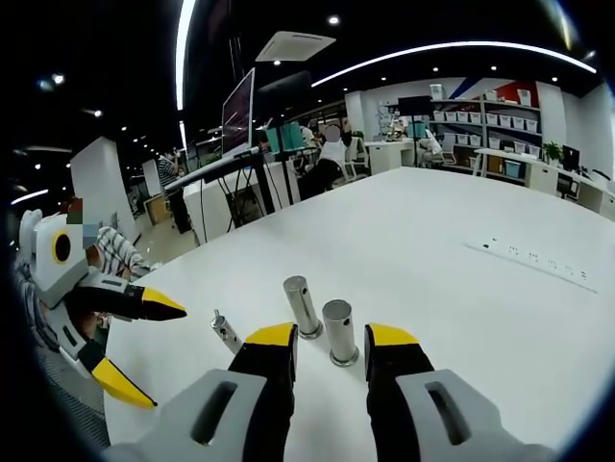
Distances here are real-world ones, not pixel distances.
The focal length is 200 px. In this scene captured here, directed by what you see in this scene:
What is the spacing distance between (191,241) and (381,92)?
608.2cm

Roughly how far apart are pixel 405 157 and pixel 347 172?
158.2cm

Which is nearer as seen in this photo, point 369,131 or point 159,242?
point 159,242

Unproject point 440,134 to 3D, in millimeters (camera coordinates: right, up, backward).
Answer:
(3003, 2511, -3960)

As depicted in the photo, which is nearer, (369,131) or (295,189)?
(295,189)

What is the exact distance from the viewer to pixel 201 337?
188 mm

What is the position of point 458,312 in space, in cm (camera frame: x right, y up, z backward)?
(14.4, -8.0, -16.5)

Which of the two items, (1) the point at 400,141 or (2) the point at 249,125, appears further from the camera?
(1) the point at 400,141

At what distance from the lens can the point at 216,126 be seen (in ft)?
15.370

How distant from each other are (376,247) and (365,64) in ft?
16.266

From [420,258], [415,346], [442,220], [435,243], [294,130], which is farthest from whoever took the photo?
[294,130]

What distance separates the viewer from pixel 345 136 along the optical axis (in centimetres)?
258.2

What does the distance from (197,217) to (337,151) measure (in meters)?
1.811

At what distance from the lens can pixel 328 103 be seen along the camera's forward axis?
5.433m

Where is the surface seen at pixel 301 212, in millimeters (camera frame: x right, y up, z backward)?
(-47, 58, -511)

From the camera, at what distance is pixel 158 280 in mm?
312

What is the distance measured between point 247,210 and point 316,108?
4.776m

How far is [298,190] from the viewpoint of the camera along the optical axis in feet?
7.180

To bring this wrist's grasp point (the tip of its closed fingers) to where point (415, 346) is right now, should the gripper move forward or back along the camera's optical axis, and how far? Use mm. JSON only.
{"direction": "back", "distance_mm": 53}

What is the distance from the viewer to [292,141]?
64.19 inches

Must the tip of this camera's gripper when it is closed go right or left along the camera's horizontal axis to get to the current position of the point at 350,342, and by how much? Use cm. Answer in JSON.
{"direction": "right", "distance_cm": 1.9}

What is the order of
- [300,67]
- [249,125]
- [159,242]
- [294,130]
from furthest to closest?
1. [300,67]
2. [159,242]
3. [294,130]
4. [249,125]

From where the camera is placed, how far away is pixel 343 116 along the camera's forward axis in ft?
18.176

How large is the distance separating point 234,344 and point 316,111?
261.75 inches

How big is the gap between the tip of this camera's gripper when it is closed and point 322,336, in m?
0.066

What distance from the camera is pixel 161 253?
230.7 cm

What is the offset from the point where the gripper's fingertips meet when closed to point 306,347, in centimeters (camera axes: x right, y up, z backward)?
(-1.7, -4.4, -4.5)
